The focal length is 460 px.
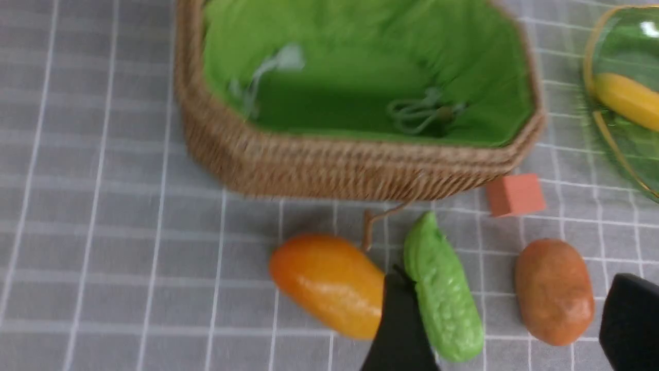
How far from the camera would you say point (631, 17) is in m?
0.568

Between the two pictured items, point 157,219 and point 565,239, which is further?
point 565,239

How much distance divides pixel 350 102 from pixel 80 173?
0.240m

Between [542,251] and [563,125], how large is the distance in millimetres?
189

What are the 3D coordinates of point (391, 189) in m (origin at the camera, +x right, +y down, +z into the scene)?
(0.048, -0.002, 0.382)

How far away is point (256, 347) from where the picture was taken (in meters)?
0.370

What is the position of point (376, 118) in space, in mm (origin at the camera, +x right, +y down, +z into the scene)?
(41, -70, 449)

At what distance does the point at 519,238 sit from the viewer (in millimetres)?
472

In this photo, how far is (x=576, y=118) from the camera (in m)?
0.534

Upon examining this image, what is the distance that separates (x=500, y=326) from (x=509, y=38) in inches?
10.26

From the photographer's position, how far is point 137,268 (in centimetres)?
35.9

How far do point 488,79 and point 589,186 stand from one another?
0.215m

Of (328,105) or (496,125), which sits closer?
(496,125)

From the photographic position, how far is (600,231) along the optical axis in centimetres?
50.6

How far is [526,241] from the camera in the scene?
474mm

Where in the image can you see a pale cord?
(422, 114)

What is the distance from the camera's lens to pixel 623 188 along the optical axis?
530mm
